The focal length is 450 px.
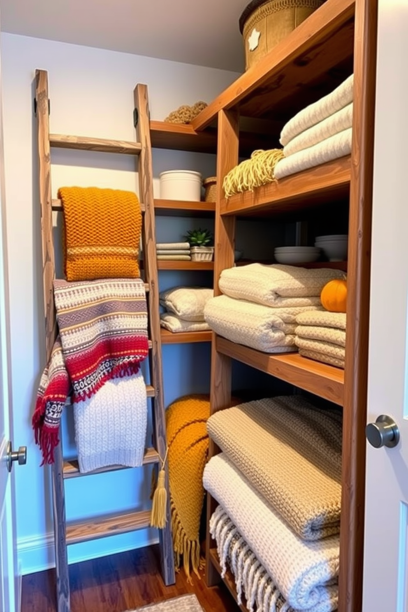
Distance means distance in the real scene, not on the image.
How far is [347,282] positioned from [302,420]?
2.22ft

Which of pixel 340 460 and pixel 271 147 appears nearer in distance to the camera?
pixel 340 460

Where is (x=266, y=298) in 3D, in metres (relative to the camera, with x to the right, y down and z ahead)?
(0.19, -0.02, 1.36)

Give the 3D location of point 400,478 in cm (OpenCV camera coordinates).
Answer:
(39, 34, 88)

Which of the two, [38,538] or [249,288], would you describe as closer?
[249,288]

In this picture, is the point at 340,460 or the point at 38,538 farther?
the point at 38,538

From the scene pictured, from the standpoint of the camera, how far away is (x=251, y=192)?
1481mm

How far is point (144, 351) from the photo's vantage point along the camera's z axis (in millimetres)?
1738

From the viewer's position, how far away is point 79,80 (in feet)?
6.20

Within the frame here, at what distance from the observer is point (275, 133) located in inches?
81.0

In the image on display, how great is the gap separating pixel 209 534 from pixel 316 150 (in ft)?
4.95

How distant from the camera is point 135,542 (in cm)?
211

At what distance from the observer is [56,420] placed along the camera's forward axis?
1611 mm

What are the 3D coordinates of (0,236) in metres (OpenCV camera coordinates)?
(-0.49, -0.17, 1.07)

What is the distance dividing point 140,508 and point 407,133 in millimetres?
1942

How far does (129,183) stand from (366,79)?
127 centimetres

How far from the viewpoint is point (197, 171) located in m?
2.16

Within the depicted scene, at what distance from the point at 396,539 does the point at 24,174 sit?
1.78 metres

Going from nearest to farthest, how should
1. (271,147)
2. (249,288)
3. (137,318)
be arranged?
(249,288) < (137,318) < (271,147)

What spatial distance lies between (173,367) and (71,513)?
79cm

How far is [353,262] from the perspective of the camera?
3.24 ft

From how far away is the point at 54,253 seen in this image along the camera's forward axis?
180 cm

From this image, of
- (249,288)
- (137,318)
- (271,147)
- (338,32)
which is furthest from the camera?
(271,147)
